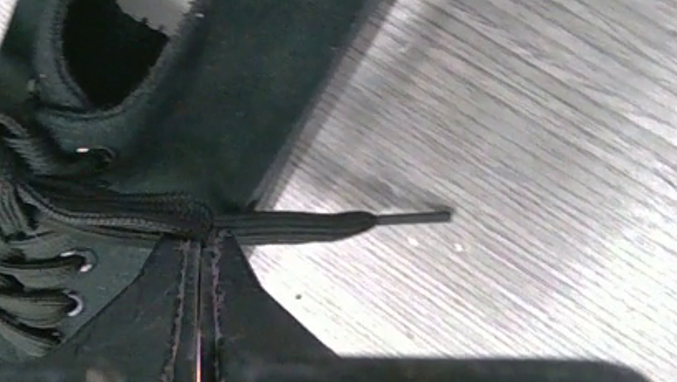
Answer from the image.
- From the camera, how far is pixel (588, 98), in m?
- 0.172 metres
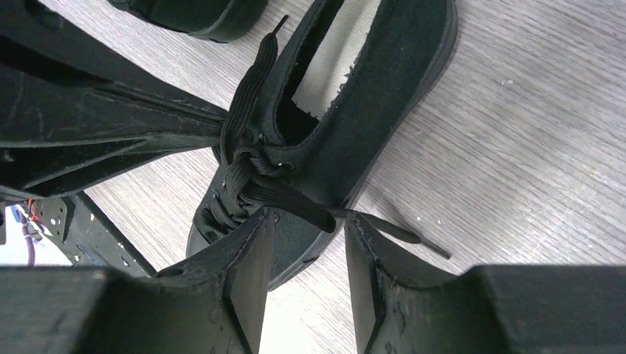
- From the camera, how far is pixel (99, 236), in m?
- 0.377 metres
